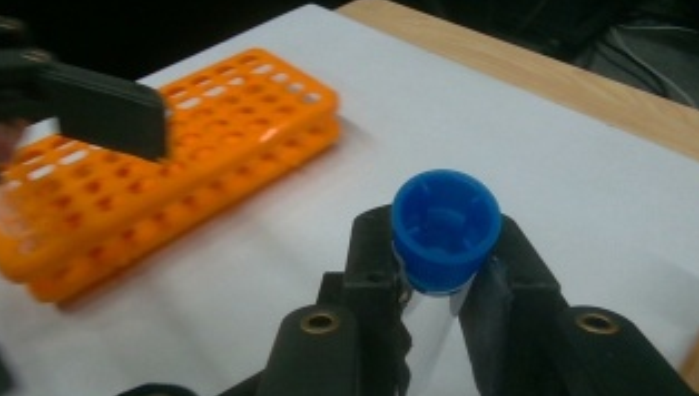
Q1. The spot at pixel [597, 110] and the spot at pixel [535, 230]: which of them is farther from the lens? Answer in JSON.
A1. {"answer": "spot at pixel [597, 110]"}

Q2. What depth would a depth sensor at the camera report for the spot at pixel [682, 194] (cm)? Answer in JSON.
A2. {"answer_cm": 31.8}

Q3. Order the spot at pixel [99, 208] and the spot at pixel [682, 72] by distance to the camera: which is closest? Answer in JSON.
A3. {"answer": "spot at pixel [99, 208]"}

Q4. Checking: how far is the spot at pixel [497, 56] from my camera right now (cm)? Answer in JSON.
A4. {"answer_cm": 51.4}

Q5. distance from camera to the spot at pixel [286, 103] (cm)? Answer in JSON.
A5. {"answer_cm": 37.3}

